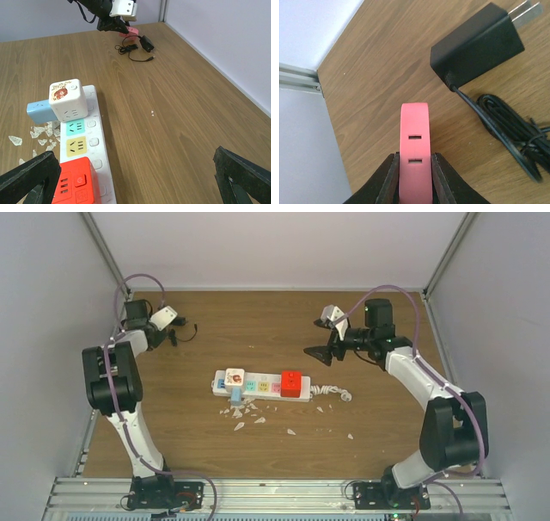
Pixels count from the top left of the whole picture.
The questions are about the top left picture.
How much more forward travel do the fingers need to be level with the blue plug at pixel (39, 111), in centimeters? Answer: 18.5 cm along the approach axis.
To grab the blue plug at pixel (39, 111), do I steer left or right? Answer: Left for the blue plug at pixel (39, 111).
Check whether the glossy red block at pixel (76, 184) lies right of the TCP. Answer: no
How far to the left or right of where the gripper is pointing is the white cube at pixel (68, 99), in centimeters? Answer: Around 11.8 cm left.
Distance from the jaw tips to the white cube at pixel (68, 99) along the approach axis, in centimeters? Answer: 18.7 cm forward.
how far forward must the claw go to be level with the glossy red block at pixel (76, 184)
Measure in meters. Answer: About 0.059 m along the axis.
